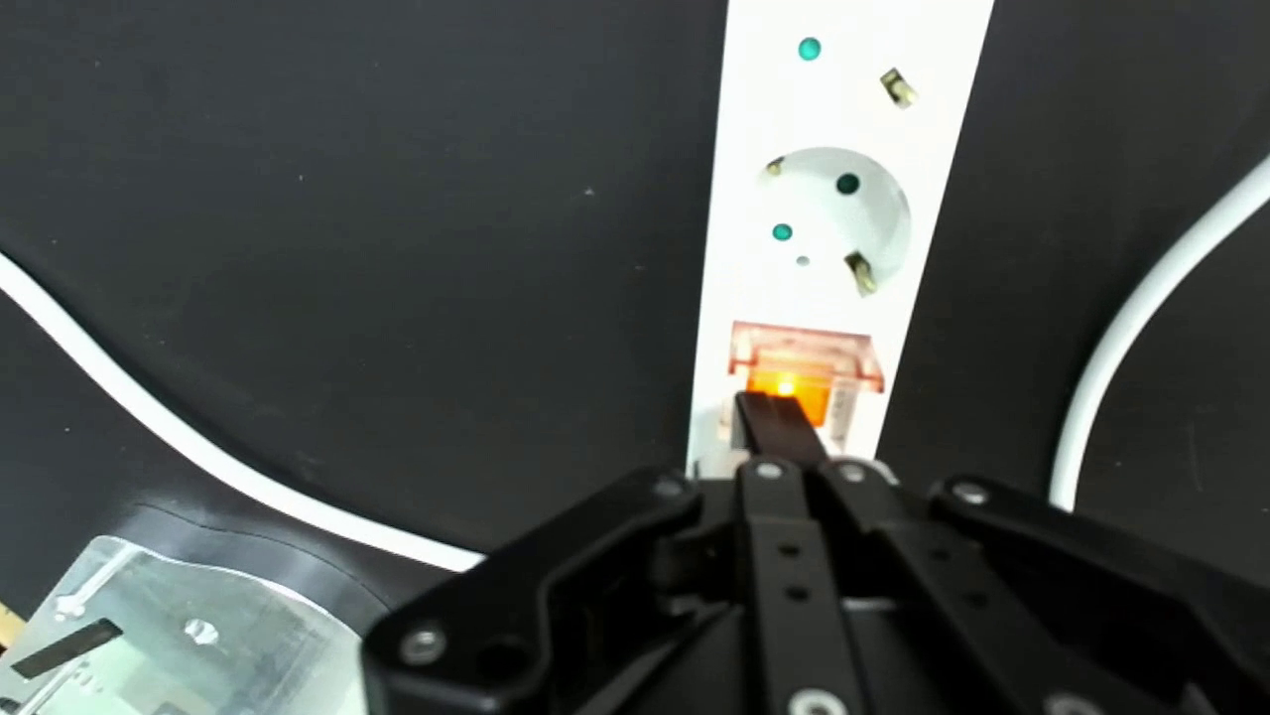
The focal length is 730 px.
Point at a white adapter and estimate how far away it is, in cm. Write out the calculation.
Pixel: (848, 72)
Opposite edges: (710, 225), (929, 245)
Span in the image = √((929 - 710)² + (245 - 225)²) = 220 px
Real span ≈ 4.9 cm
Distance = focal length × real span / span in the image = 730 × 4.9 / 220 = 16.3 cm
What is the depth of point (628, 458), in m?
0.253
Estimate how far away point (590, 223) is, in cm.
21.1
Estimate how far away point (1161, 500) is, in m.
0.225
